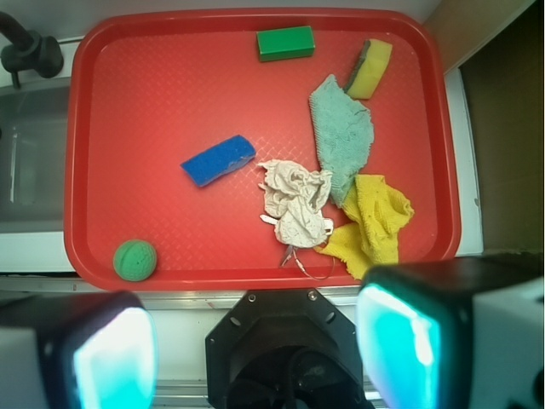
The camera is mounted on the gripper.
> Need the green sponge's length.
Around 6.2 cm long.
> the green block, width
About 3.4 cm across.
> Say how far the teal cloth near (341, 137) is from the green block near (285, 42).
That's roughly 12.0 cm.
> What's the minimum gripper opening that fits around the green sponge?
About 2.5 cm across.
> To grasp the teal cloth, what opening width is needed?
Just about 6.1 cm.
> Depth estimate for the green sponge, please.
Roughly 26.9 cm.
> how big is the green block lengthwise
Around 6.1 cm, longest side.
